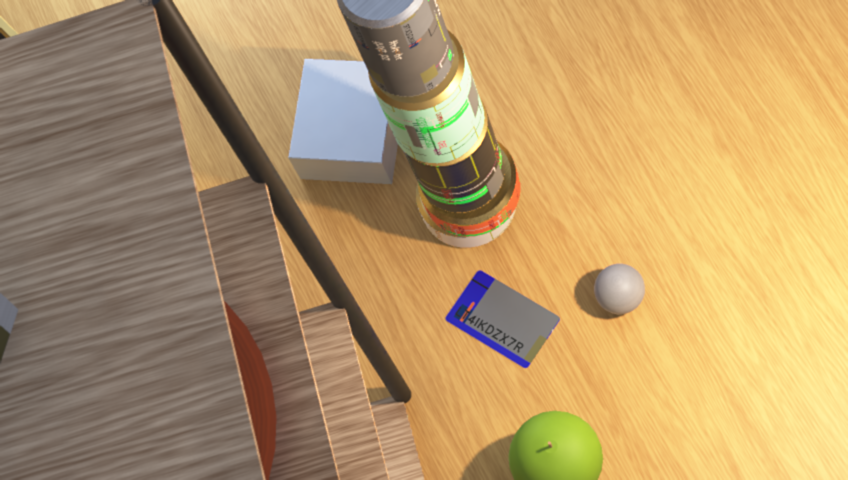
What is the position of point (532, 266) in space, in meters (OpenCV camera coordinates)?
(0.094, 0.023, 1.791)

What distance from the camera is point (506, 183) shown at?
1.746 metres

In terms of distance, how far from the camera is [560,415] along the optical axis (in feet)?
5.503

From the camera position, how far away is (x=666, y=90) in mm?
1828

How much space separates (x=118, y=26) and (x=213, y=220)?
0.246 m

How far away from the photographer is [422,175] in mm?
1681

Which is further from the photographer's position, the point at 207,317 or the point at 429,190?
the point at 429,190

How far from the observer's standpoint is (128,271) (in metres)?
1.034

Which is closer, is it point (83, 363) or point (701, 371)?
point (83, 363)

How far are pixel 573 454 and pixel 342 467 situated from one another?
24.1cm

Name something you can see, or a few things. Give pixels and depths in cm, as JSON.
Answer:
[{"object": "ball", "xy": [619, 288], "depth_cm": 172.6}, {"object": "box", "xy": [341, 126], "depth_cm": 181.5}]

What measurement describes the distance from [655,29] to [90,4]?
53.5 cm

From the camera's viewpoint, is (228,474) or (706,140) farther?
(706,140)

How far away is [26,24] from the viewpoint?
196.5 cm

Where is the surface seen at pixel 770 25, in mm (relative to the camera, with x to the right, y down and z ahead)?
(306, -190, 1833)

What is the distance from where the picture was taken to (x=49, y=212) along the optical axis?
1053 mm

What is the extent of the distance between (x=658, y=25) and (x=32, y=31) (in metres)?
0.869

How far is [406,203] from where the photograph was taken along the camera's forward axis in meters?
1.832
